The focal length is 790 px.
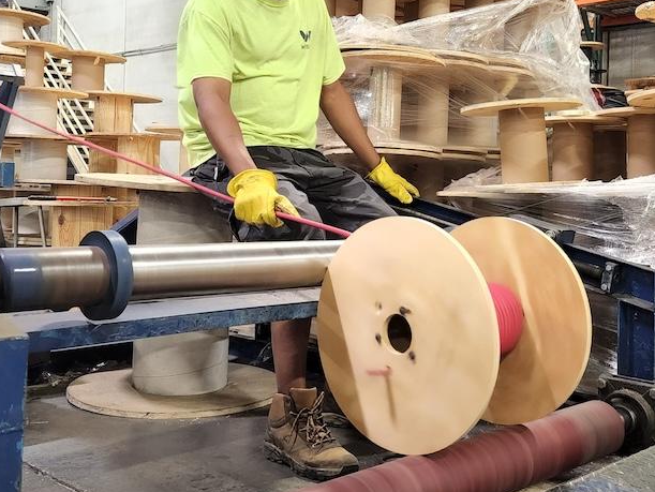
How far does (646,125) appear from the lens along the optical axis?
3590 millimetres

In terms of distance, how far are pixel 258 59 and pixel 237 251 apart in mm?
1444

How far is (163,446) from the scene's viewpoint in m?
2.89

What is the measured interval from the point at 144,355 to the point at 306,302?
190cm

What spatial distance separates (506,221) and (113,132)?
23.9ft

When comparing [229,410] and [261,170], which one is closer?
[261,170]

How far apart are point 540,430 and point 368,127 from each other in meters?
2.11

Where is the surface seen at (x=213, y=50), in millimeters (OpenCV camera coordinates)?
(-395, -684, 2746)

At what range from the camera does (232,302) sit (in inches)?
66.5

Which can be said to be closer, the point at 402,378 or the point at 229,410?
the point at 402,378

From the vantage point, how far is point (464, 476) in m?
1.86

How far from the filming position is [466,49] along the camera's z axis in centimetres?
386

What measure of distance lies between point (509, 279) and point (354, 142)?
5.19 ft

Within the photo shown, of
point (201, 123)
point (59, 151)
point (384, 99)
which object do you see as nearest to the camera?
point (201, 123)

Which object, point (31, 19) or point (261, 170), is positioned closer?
point (261, 170)

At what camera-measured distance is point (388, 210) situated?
2.95 m

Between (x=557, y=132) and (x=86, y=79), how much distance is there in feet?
19.2

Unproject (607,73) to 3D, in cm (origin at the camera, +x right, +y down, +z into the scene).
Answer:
(257, -159, 702)

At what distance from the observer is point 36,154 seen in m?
7.87

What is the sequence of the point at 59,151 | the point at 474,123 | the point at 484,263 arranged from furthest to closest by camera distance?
the point at 59,151
the point at 474,123
the point at 484,263

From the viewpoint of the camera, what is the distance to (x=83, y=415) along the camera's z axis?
3.26 m

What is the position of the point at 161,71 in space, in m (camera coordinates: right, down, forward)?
(-2.52, -2.67, 12.01)

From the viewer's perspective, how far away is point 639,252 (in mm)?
3097
